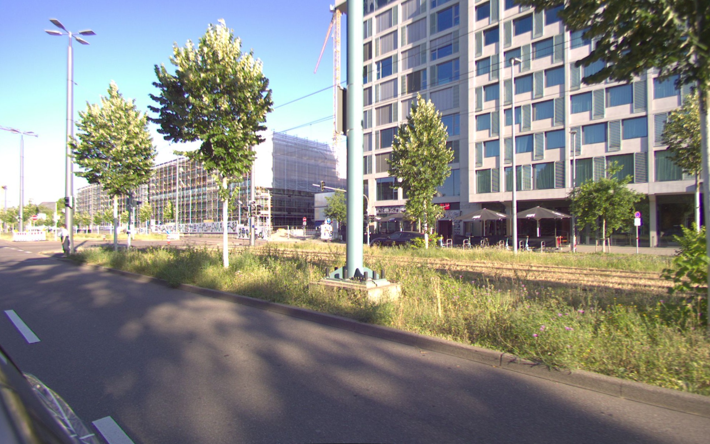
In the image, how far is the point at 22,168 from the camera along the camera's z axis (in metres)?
42.1

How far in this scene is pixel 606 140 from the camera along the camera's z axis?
31.0m

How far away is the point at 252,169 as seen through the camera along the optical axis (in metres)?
10.9

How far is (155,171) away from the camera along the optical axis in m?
18.3

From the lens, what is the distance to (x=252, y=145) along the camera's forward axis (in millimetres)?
11291

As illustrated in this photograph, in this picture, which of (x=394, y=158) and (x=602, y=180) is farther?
(x=394, y=158)

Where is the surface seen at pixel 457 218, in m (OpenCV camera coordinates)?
(10.63, -0.23, 36.18)

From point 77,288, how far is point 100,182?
8.56 m

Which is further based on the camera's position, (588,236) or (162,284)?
(588,236)

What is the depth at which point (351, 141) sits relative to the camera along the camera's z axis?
6928mm

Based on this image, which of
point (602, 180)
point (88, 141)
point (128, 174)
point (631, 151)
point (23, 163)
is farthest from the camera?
point (23, 163)

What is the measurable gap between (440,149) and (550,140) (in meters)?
21.7

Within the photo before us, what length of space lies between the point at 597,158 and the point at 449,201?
1480 centimetres

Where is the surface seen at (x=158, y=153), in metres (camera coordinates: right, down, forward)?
(-9.39, -3.21, 18.15)

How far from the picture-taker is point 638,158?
2934 cm

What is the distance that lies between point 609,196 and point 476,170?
14548mm

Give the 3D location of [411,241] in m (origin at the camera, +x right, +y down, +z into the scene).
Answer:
(3.25, 1.04, 19.28)

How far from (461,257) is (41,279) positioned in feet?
48.8

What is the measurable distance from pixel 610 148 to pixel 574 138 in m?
2.93

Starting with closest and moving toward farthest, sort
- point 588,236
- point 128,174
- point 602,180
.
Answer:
point 128,174
point 602,180
point 588,236

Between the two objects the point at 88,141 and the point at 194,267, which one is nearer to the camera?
the point at 194,267

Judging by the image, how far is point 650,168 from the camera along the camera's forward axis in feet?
94.6

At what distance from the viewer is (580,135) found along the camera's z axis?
32.2 metres
